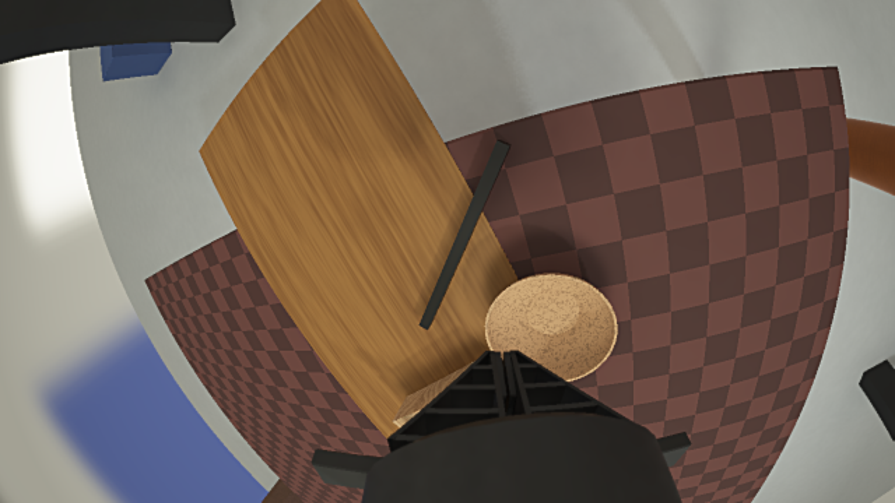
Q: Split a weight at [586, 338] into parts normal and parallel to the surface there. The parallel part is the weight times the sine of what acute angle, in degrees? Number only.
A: 43
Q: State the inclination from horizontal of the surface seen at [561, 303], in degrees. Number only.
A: 0
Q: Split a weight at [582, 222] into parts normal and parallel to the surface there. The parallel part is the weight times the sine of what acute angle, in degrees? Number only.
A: 0
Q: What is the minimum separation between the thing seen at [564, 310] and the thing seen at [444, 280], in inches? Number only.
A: 1.4
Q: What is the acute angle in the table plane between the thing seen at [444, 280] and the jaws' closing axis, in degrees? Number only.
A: 69
